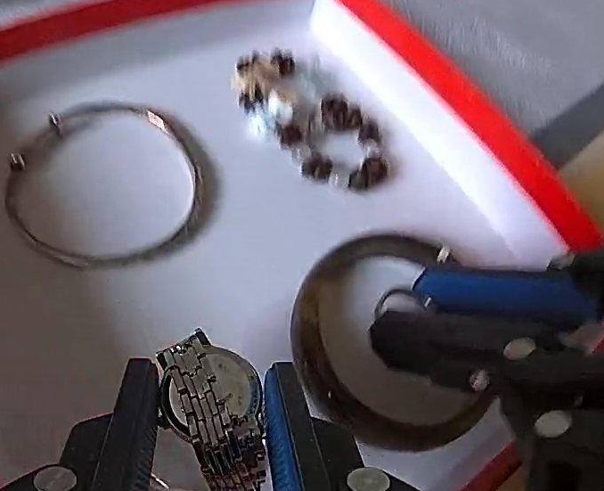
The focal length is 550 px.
Of the two, the spot at pixel (353,404) and the spot at pixel (321,129), which one is farther back? -> I think the spot at pixel (321,129).
What is the depth value of the spot at pixel (394,252) in millimeters? A rough figure will do. -> The depth is 193 mm.
The spot at pixel (394,252) from the spot at pixel (353,404), distance in millimeters? A rough figure will do. -> About 60 mm apart.
which one closer to camera, the spot at pixel (105,316) or the spot at pixel (134,1)? -> The spot at pixel (105,316) is closer.
Could you check if the spot at pixel (583,168) is closer to the camera than 600 mm? Answer yes or no. -> Yes
I'm wondering how far the spot at pixel (321,129) is from the spot at pixel (105,316). (in millimeters) A rough figure will do. -> It's about 114 mm.
